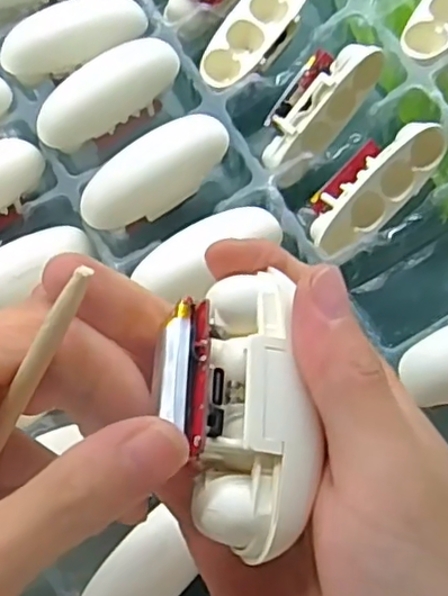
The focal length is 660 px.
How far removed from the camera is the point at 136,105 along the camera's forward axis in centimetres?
29.2

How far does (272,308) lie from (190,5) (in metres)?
0.20

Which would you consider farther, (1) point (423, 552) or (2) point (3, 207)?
(2) point (3, 207)

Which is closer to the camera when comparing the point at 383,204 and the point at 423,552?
the point at 423,552

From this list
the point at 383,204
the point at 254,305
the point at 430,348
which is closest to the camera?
the point at 254,305

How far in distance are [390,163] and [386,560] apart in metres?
0.17

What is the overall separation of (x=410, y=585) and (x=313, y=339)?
5.2 cm

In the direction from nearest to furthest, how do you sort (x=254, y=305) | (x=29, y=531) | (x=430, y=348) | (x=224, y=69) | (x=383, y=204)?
(x=29, y=531) → (x=254, y=305) → (x=430, y=348) → (x=383, y=204) → (x=224, y=69)

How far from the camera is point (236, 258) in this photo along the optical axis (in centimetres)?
16.0

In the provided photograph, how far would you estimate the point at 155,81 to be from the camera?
0.957ft

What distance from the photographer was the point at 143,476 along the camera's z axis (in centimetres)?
13.0

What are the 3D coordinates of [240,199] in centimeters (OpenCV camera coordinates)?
(0.6, -4.0, 27.5)

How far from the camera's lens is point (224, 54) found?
0.30 metres

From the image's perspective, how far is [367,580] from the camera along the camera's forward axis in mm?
130

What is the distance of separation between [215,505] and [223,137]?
17.9cm

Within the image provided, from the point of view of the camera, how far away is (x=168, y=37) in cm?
30.0

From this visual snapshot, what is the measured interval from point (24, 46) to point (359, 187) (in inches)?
6.22

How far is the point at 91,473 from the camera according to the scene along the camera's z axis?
0.418ft

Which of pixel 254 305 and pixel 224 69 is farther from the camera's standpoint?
pixel 224 69

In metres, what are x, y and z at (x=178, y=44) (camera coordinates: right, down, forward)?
(-0.021, -0.112, 0.301)

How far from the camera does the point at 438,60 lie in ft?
0.90

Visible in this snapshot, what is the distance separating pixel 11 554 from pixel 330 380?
0.07m

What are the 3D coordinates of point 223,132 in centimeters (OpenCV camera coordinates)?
(-0.1, -6.8, 27.8)
